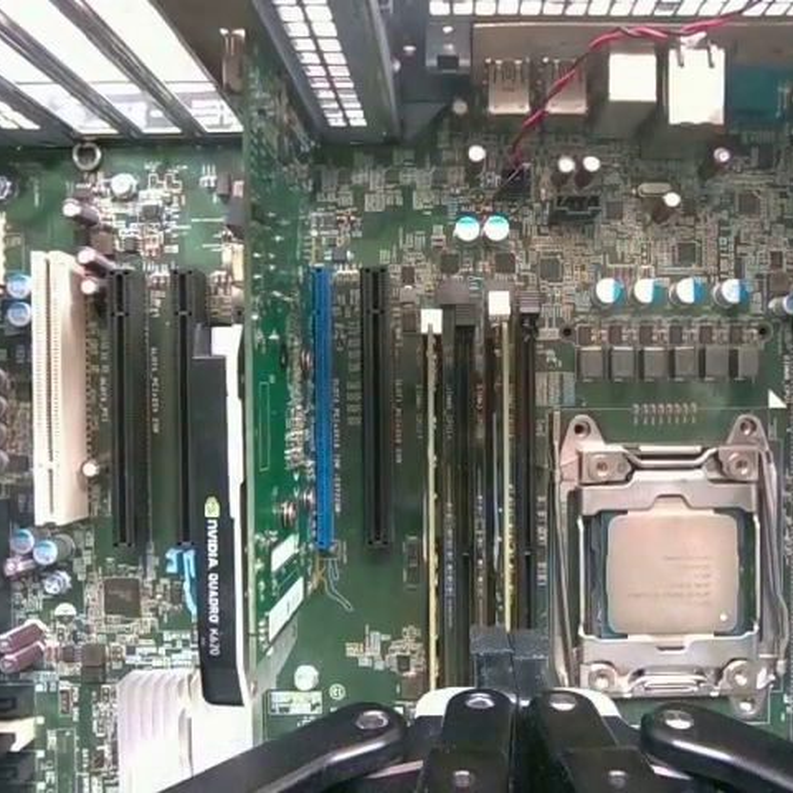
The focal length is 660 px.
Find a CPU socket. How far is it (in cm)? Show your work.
Position in the image: (664, 532)
Opposite edges: (555, 566), (778, 566)
Span in pixels = 778 − 555 = 223 px
True span ≈ 7.5 cm
Depth = focal length × true span / span in pixels = 660 × 7.5 / 223 = 22.2 cm
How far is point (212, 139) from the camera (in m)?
0.213
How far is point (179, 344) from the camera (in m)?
0.209
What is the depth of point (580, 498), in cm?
21.5
